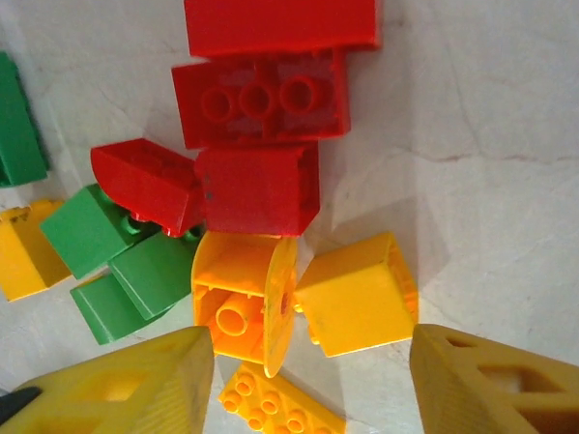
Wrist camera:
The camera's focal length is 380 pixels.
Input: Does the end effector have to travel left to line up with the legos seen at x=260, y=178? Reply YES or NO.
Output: YES
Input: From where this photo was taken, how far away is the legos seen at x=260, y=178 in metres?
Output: Its depth is about 0.136 metres.
